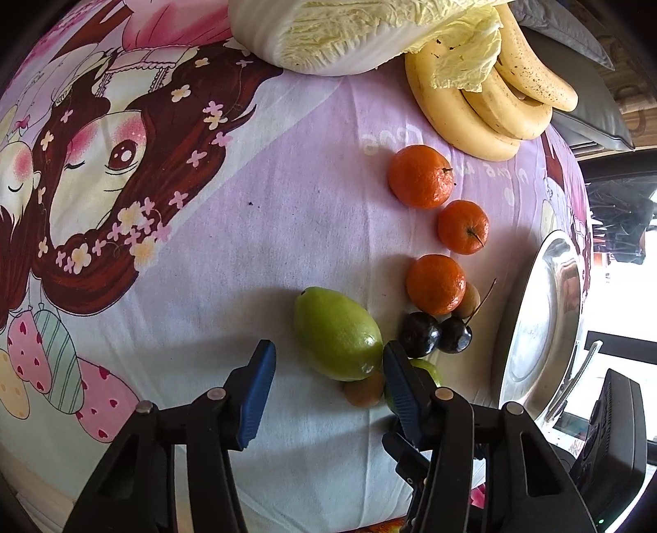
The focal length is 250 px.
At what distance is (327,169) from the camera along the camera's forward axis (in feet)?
0.415

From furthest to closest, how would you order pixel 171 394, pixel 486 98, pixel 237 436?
1. pixel 486 98
2. pixel 171 394
3. pixel 237 436

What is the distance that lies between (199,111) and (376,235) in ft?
0.407

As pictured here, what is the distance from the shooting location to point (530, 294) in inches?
7.33

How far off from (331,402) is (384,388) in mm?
31

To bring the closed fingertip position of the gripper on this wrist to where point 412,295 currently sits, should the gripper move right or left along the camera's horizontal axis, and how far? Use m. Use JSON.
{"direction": "right", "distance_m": 0.050}

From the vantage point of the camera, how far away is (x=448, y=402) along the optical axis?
0.235ft

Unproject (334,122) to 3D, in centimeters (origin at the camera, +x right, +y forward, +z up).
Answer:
(0.4, 12.7, 9.3)

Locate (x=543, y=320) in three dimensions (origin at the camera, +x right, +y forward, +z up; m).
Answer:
(0.240, 0.202, -0.043)

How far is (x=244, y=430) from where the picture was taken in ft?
0.214

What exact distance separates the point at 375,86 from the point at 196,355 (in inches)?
7.90

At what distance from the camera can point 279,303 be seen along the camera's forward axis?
0.122 metres

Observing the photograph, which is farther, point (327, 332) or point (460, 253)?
point (460, 253)

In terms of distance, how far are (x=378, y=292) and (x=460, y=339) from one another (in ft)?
0.202

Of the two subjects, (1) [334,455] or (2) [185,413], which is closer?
(2) [185,413]

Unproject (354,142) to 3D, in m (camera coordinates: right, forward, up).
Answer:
(0.016, 0.131, 0.082)

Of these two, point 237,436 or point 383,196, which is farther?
point 383,196

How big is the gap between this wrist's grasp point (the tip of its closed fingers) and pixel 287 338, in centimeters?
2.2

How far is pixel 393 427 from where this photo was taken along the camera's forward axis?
141mm

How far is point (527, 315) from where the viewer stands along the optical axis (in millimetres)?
187

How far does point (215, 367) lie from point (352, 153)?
5.40 inches

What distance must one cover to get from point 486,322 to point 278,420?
171 millimetres

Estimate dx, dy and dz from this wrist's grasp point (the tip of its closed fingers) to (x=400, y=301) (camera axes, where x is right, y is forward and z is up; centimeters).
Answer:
(4.4, 1.5, 2.3)

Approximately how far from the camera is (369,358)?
110mm

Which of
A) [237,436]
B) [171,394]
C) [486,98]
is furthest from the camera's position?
[486,98]

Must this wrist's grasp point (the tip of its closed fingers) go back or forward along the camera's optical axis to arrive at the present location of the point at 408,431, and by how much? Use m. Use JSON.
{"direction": "back", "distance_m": 0.055}

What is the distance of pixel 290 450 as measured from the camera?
125 millimetres
